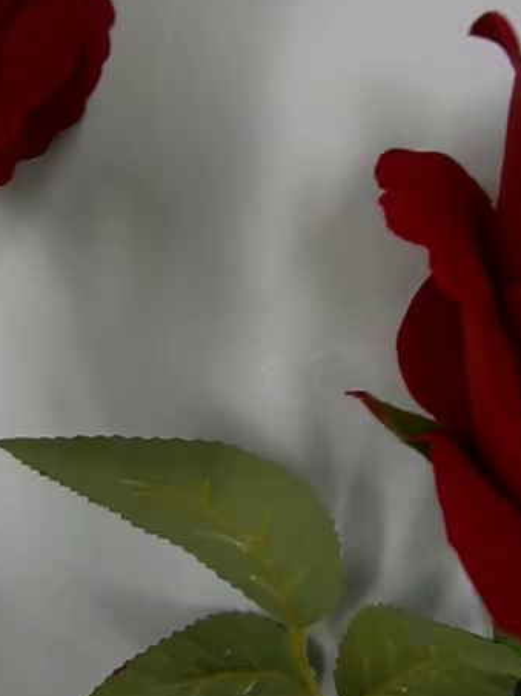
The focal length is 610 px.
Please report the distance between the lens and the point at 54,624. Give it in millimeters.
It's roughly 147 millimeters from the lens.
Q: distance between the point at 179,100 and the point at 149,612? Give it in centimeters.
Roughly 11.3 centimeters.
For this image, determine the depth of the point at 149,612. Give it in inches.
The depth is 5.5 inches.
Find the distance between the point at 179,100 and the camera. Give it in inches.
The camera is 4.5 inches from the point at 179,100.
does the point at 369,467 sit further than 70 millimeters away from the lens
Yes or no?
Yes
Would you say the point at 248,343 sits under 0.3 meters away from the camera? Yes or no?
Yes
